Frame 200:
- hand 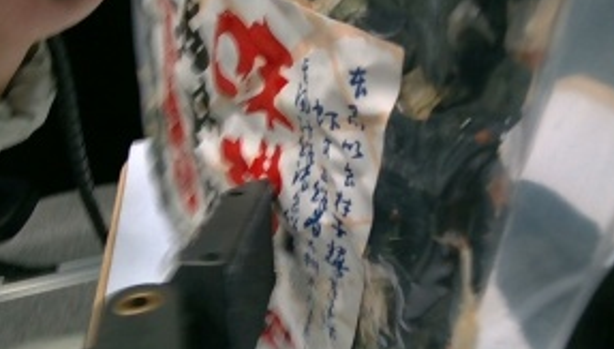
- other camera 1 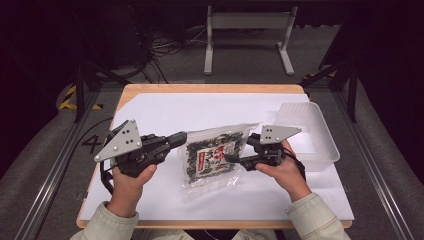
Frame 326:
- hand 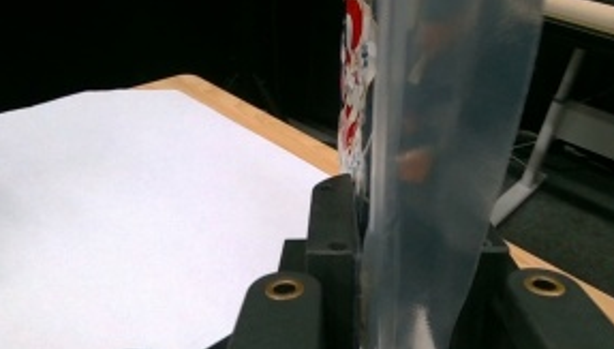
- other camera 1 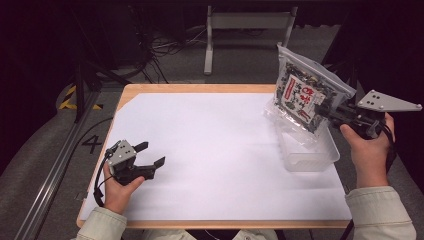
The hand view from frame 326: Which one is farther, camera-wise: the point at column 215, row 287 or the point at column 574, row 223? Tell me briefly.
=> the point at column 574, row 223
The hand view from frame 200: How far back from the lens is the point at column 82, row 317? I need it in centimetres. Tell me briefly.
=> About 122.4 centimetres from the camera.
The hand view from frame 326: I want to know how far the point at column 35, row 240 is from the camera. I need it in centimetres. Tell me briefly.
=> The depth is 44.8 centimetres.
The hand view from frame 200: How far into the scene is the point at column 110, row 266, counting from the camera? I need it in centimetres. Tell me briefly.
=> Estimated at 35.5 centimetres.
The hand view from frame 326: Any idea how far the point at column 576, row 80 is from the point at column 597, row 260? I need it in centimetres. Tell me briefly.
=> The distance is about 61.5 centimetres.
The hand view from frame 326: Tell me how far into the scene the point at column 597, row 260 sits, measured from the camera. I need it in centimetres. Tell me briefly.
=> Roughly 144.4 centimetres from the viewpoint.
